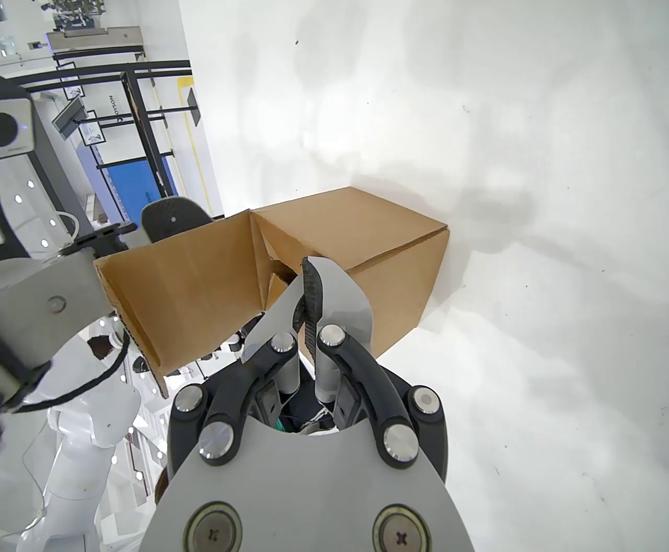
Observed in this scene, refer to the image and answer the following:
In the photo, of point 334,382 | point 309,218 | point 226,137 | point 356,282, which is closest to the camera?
point 334,382

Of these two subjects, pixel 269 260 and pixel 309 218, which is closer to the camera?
pixel 309 218

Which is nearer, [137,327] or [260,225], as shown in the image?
[137,327]

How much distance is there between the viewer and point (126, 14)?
2.877 m

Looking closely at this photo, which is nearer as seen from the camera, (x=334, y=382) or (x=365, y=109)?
(x=334, y=382)

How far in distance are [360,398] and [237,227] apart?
11.4cm

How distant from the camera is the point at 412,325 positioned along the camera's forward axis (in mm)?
172

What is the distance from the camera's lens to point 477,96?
98 millimetres

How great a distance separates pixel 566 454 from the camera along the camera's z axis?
0.118m

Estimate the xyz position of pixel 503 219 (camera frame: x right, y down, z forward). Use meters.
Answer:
(0.084, -0.022, 0.109)

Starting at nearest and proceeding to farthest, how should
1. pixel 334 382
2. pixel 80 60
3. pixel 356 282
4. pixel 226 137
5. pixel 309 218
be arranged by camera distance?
pixel 334 382
pixel 356 282
pixel 309 218
pixel 226 137
pixel 80 60

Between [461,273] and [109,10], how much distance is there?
5632mm

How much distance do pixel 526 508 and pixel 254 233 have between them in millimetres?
264

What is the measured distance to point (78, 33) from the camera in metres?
2.412

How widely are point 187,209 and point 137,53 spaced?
4200mm

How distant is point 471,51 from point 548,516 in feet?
0.882

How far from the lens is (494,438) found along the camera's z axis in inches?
6.19

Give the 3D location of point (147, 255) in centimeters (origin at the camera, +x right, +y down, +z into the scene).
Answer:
(-8.0, -0.6, 11.6)

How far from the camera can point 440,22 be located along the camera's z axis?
0.097 m

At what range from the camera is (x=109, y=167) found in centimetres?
310.5

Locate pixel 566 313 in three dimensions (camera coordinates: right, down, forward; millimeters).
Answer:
(108, 20, 100)

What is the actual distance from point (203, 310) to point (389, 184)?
0.135m

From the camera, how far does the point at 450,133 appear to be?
113mm
